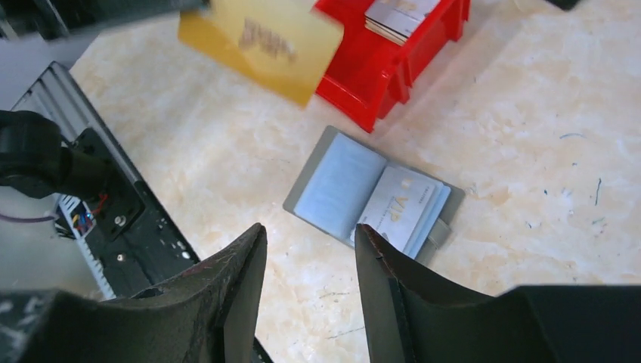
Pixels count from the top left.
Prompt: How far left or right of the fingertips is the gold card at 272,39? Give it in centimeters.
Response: Maybe 2.2 centimeters to the left.

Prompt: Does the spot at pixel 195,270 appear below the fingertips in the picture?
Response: Yes.

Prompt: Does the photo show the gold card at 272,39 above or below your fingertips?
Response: In the photo, the gold card at 272,39 is above the fingertips.

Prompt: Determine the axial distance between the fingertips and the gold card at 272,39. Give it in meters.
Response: 0.094 meters.

